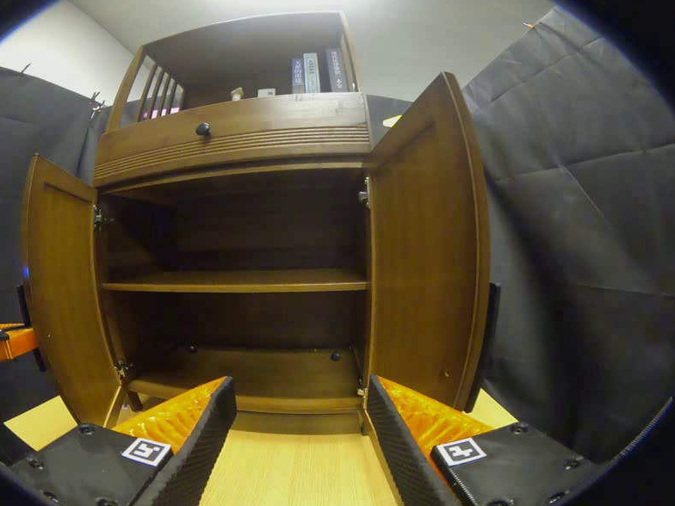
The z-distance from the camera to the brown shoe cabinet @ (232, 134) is 42.3 centimetres.
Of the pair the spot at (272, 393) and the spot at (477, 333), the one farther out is the spot at (272, 393).
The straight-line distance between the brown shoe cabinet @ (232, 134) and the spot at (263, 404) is 59.5 centimetres.
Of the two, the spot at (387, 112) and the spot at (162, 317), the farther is the spot at (387, 112).
